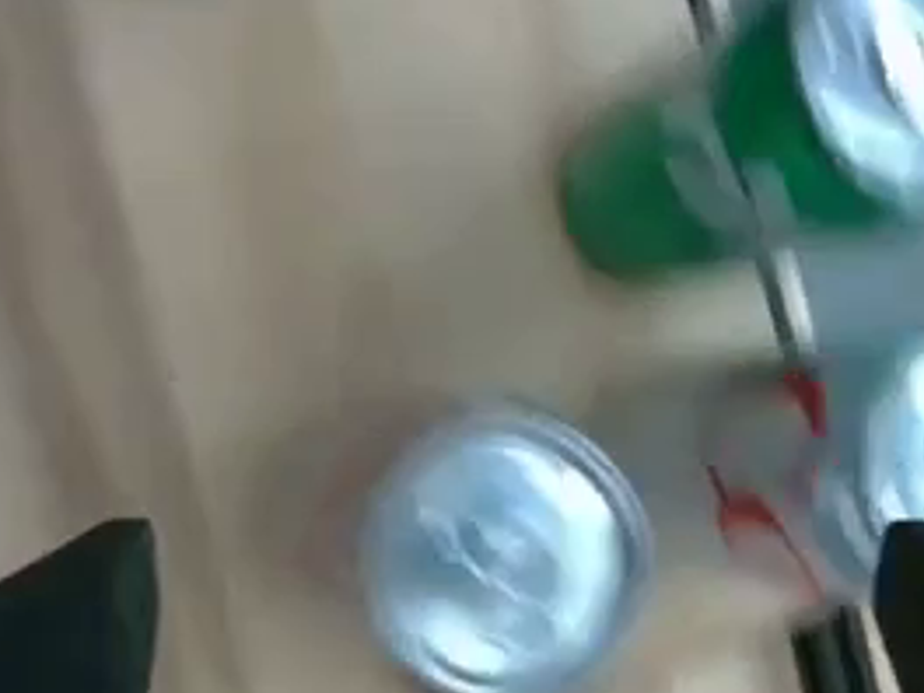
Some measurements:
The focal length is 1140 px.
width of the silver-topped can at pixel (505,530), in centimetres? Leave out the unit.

5.7

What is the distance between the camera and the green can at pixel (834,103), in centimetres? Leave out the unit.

24.4

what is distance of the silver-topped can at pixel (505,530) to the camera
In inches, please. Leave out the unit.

8.5

